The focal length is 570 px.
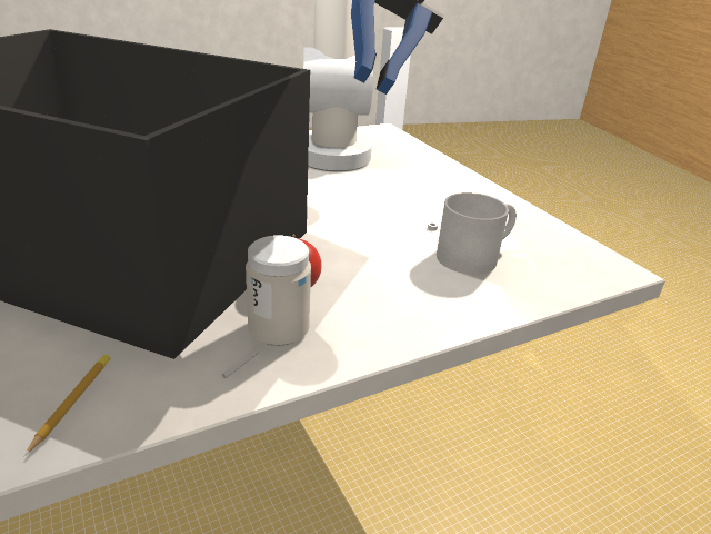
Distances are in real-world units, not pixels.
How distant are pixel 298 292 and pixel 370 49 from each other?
0.230m

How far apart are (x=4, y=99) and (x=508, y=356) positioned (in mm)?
1303

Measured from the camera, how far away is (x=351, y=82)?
935 millimetres

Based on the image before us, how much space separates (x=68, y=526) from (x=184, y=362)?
29.45 inches

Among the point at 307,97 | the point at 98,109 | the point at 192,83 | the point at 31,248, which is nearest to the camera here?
the point at 31,248

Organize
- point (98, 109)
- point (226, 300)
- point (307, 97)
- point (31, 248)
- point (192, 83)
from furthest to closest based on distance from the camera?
1. point (98, 109)
2. point (192, 83)
3. point (307, 97)
4. point (226, 300)
5. point (31, 248)

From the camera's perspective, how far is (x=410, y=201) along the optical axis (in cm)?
90.9

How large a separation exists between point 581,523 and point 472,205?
769 millimetres

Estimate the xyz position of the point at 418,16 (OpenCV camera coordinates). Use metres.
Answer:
(0.055, -0.218, 0.496)

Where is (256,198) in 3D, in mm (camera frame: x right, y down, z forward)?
(-111, -76, 634)

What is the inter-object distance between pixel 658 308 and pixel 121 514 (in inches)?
64.81

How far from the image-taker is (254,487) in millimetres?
1167

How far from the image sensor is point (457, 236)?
2.330ft

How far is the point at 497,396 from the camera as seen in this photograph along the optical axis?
56.80 inches

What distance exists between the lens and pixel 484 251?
71.4cm

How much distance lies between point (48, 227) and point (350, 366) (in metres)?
0.314

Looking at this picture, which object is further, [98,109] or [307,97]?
[98,109]

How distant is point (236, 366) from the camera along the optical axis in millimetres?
544

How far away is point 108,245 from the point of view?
20.20 inches

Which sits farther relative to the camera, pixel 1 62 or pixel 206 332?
pixel 1 62

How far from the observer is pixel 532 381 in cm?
150.2

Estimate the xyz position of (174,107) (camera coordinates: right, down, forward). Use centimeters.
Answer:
(-24.5, -21.6, 77.2)

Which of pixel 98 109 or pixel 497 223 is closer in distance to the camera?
pixel 497 223
